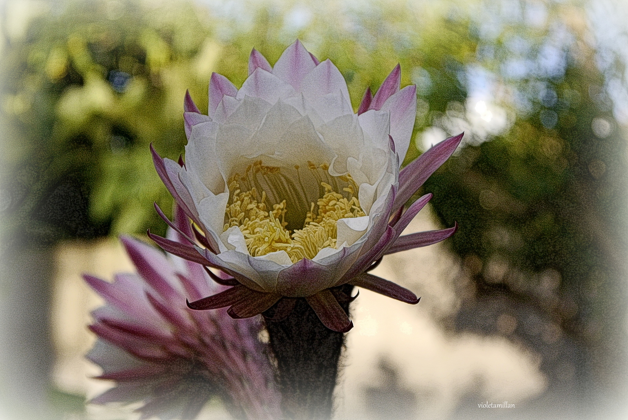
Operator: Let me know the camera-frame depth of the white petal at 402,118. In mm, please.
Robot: 255
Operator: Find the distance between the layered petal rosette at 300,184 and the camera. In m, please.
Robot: 0.275
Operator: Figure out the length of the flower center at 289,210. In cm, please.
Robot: 5.9
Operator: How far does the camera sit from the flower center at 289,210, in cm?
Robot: 27.3
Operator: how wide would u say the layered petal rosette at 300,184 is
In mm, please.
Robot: 121
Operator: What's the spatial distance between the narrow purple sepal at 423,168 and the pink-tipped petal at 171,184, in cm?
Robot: 10.4
